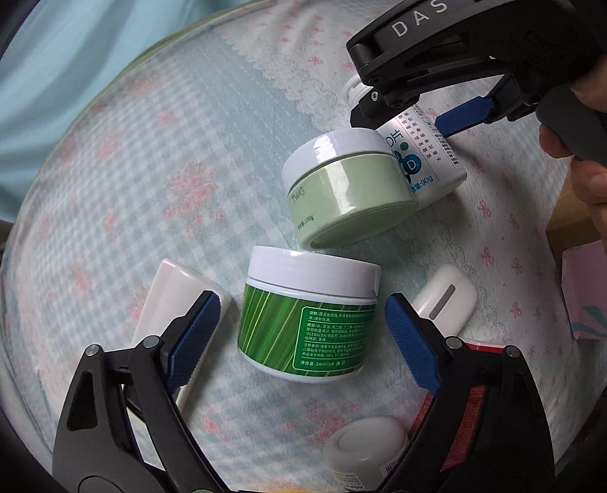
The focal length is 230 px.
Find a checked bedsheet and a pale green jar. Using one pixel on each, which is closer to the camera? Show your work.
Checked bedsheet: at (151, 170), depth ~ 17.6 cm
Pale green jar: at (349, 193), depth ~ 9.6 cm
Comparison: 9.6 < 17.6
Answer: pale green jar
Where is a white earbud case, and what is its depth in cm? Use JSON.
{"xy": [446, 299], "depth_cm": 12.5}
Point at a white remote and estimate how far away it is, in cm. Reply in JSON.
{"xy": [170, 288], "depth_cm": 13.4}
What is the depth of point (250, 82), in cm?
19.2
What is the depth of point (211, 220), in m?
0.16
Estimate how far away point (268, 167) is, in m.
0.17
